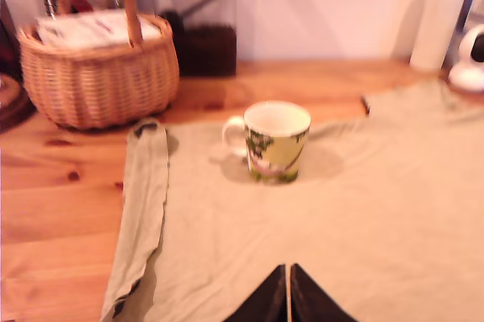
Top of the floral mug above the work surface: 8.0 cm
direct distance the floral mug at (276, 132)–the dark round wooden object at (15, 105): 40.8 cm
